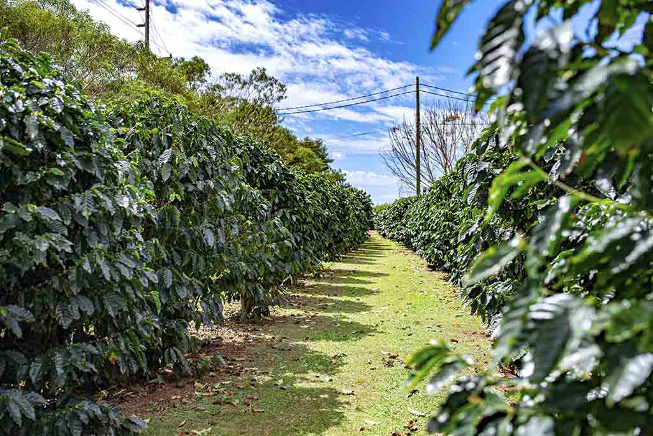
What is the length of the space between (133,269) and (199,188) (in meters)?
1.40

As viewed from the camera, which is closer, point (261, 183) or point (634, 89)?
point (634, 89)

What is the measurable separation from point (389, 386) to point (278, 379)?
3.22 ft

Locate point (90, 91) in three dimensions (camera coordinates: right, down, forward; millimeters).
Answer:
(-9627, -5172, 19797)

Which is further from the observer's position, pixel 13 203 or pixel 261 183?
pixel 261 183

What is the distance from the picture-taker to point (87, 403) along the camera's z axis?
8.05 ft

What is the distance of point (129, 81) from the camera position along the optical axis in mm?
20938

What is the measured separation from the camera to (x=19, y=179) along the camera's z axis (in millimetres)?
2299

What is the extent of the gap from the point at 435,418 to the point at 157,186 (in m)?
3.56

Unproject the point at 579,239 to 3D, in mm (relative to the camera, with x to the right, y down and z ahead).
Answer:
(1242, 105, 2381)

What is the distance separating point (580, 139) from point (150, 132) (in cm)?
367

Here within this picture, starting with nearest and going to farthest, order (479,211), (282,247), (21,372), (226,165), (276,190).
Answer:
(21,372) < (479,211) < (226,165) < (282,247) < (276,190)

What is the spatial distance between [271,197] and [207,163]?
259cm

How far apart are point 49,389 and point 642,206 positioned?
9.22 ft

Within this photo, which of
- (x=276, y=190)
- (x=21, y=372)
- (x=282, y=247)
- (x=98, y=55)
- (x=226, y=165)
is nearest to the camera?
(x=21, y=372)

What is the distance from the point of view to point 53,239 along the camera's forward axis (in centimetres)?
224

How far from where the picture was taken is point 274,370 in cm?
456

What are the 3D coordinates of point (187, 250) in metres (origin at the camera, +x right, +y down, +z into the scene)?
(-1.14, 0.27, 3.98)

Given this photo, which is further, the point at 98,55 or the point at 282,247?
the point at 98,55

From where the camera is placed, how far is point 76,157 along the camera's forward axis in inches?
99.6

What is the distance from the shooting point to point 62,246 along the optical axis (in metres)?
2.27

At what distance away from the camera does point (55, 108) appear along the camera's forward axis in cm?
241

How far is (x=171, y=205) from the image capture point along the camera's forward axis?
3.89m
